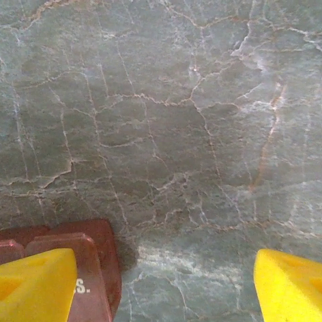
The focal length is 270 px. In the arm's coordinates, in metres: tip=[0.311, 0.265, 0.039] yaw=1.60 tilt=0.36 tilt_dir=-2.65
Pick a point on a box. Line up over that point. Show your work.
Box: pixel (90, 263)
Spot straight below the gripper: (173, 236)
Error right in the image ≈ -0.027 m
Error up in the image ≈ -0.002 m
Image right, in the arm's axes = (cos(yaw), sin(yaw)) = (cos(1.60), sin(1.60)) = (-0.029, 1.000)
Image up, in the arm's axes = (-sin(yaw), cos(yaw)) = (-1.000, -0.029)
Move = error right × image right + error up × image up = -0.027 × (-0.029, 1.000) + (-0.002) × (-1.000, -0.029) = (0.003, -0.027) m
Target = tip + move = (0.311, 0.265) + (0.003, -0.027) = (0.314, 0.238) m
Distance to move = √(0.003² + (-0.027)²) = 0.027 m
Lined up before moving (within 0.02 m)? 0.027 ≥ 0.02, so no
